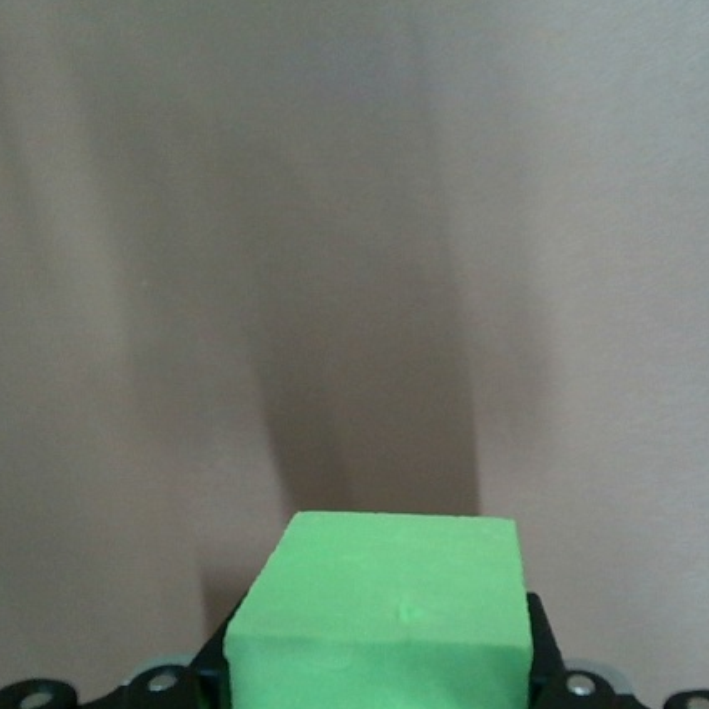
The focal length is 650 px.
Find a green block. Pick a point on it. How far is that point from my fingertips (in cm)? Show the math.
Where the fingertips would meet: at (392, 643), depth: about 16.4 cm
Green block: at (378, 646), depth: about 11.6 cm
Forward = object depth - fingertip depth = 11.6 - 16.4 = -4.8 cm
Right of the fingertips: about 0.1 cm
Down from the fingertips: about -1.8 cm
Distance = sqrt(forward^2 + right^2 + down^2) = sqrt((-4.8)^2 + 0.1^2 + (-1.8)^2) = 5.1 cm
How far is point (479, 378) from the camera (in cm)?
21.9
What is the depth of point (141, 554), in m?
0.26
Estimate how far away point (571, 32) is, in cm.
19.8
